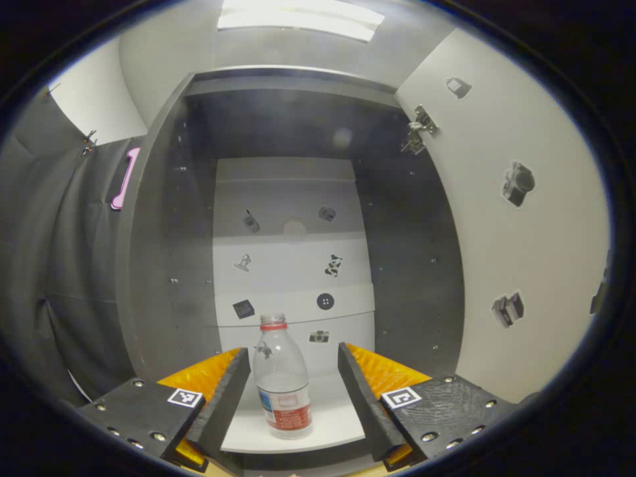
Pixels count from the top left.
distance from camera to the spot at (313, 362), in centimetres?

31.2cm

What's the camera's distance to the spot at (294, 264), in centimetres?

35.4cm

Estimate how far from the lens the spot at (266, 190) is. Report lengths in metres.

0.383m

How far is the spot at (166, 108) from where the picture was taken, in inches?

6.4in

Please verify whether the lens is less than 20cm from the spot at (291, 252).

nope

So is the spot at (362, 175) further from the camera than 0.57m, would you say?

nope

